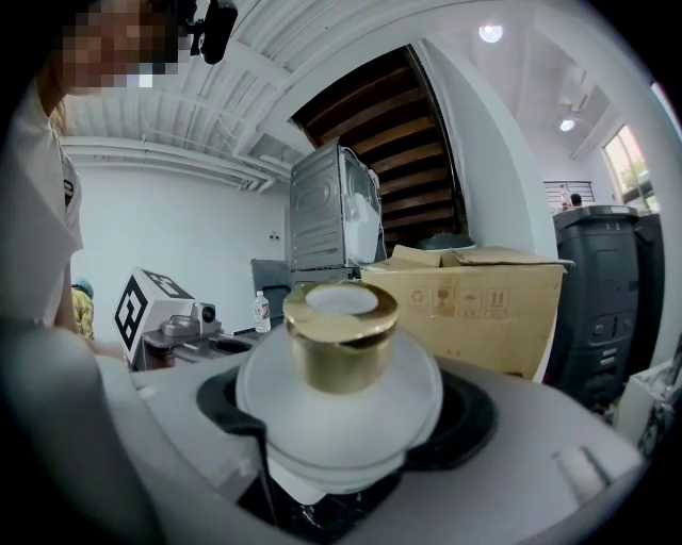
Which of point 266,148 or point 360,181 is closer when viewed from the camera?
point 360,181

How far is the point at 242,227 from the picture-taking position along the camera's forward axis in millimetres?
2131

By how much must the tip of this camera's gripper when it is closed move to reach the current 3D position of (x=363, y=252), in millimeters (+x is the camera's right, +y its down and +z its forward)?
(135, -162, 829)

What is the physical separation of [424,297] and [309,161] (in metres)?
1.157

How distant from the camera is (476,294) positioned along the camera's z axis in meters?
0.288

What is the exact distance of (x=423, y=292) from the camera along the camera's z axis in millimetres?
365

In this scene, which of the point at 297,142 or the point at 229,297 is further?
the point at 229,297

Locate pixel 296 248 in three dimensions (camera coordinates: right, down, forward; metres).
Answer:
(-0.320, -0.160, 1.100)

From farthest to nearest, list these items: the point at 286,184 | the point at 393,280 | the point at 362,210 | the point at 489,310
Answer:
the point at 286,184 > the point at 362,210 > the point at 393,280 > the point at 489,310

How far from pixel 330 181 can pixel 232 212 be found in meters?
1.924

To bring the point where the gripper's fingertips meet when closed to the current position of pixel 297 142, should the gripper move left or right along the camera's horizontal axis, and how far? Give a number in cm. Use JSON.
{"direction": "left", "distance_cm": 50.6}

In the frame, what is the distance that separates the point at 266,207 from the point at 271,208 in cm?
8.3

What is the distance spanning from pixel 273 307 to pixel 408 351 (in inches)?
93.98

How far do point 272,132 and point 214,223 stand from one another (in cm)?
138.9

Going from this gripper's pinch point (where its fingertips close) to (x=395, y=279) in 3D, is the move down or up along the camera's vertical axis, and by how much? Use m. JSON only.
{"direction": "up", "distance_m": 0.031}

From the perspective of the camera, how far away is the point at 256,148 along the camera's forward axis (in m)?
1.629

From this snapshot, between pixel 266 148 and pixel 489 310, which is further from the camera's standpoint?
pixel 266 148

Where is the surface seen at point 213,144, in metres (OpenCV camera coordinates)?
(-1.700, -1.683, 1.439)

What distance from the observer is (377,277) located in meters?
0.444

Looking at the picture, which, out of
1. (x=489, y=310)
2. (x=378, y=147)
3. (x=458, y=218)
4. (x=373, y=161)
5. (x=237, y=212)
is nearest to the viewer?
(x=489, y=310)

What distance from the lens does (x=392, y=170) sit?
1.594 m

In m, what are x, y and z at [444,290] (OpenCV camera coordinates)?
(0.236, 0.044, 0.332)

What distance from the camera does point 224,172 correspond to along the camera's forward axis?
168.7cm

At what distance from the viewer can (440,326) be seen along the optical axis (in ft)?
1.143

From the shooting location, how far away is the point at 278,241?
8.607ft

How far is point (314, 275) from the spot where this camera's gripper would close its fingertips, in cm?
90.8

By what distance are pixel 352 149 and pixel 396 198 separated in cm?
119.8
